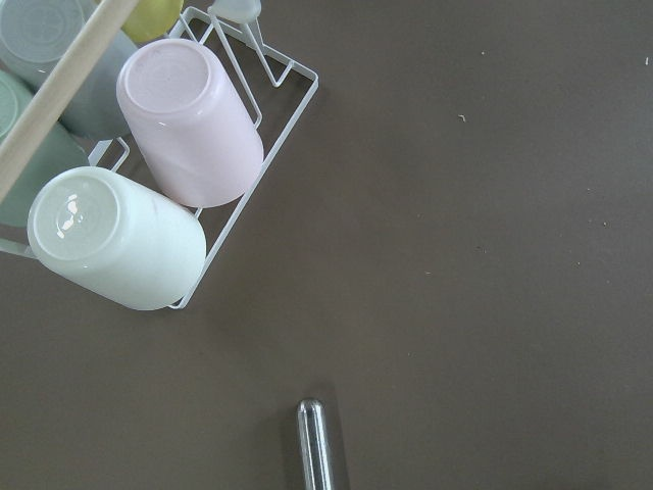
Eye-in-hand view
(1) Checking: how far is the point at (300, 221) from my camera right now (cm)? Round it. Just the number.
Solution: 40
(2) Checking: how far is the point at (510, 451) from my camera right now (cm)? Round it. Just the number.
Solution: 37
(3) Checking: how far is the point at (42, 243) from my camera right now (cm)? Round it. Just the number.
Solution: 23
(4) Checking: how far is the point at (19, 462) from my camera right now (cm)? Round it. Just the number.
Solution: 37
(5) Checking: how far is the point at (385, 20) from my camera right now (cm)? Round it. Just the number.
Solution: 42
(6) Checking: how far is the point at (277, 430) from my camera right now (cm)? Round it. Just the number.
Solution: 37
